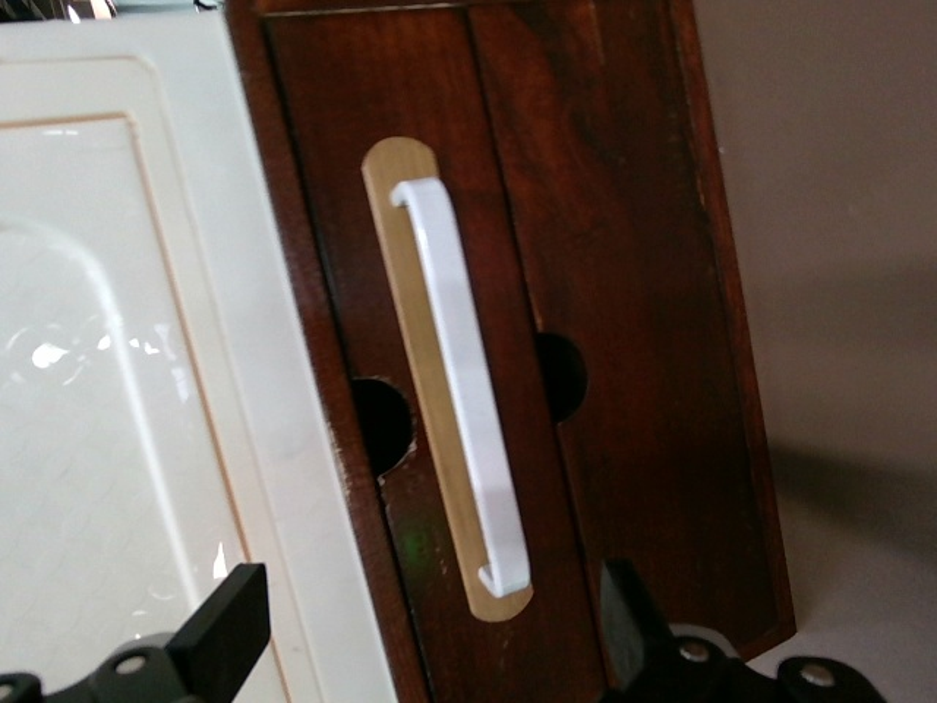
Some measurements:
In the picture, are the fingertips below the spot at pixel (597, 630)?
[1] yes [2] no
2
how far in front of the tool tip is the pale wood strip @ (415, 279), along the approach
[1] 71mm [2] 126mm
1
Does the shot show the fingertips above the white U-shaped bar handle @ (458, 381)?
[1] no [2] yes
1
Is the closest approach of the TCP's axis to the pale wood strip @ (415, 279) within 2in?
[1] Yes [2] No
2
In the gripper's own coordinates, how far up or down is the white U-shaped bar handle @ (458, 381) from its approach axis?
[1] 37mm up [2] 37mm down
1
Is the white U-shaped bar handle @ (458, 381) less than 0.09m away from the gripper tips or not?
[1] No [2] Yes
2
